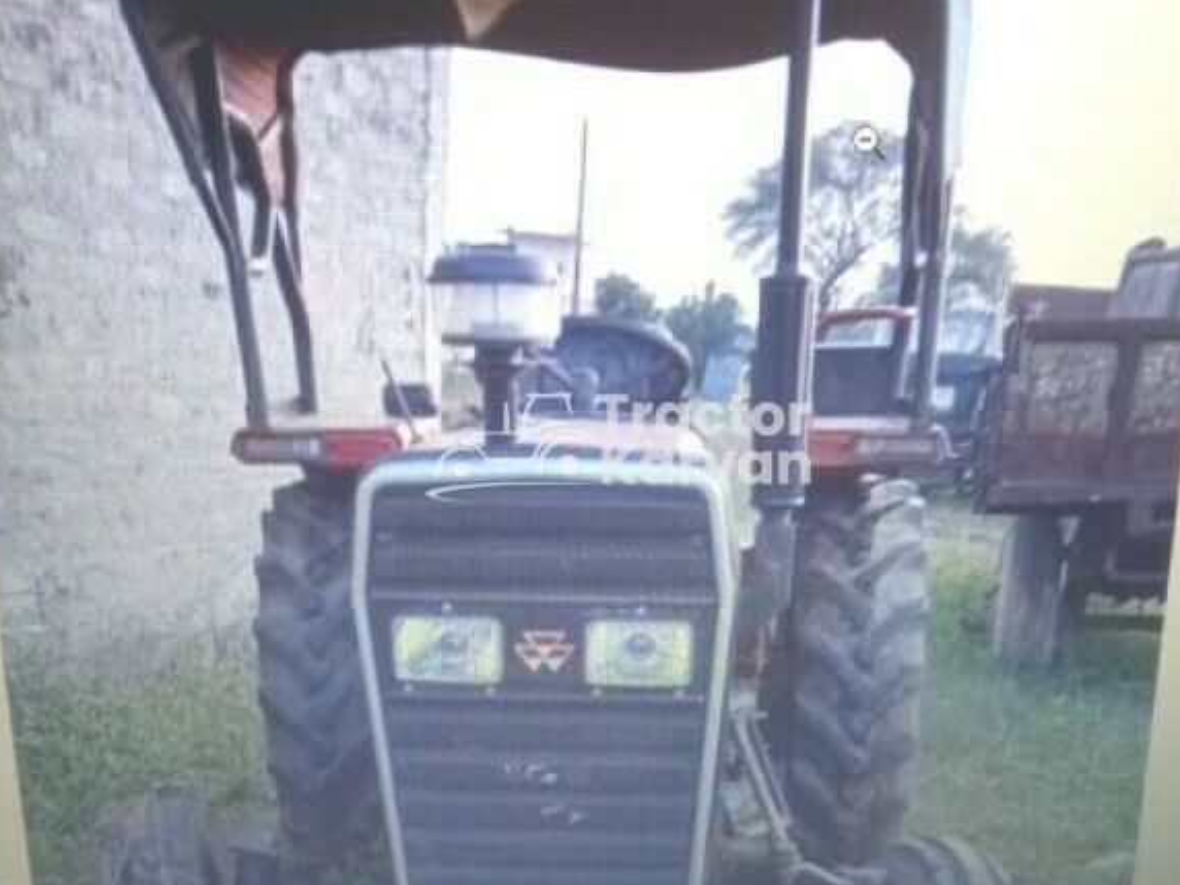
**Question:** what depth is the vertical exhaust pipe at
Tell me briefly.
**Answer:** In camera coordinates, the vertical exhaust pipe has a depth of 2.76 m.

**Question:** Estimate how far from the lens the tractor canopy is. Tell me briefly.
**Answer:** The tractor canopy is at a depth of 2.78 m.

**Question:** Does the tractor fall at a range of less than 5 m from the camera? Answer yes or no.
**Answer:** Yes.

**Question:** Is the separation between the headlight lens seen at (448, 648) and the camera under 2 m? Answer yes or no.
**Answer:** No.

**Question:** How far from the camera would you say the point at (190, 440) is? Tell me briefly.
**Answer:** The point at (190, 440) lies at roughly 2.97 m from the camera.

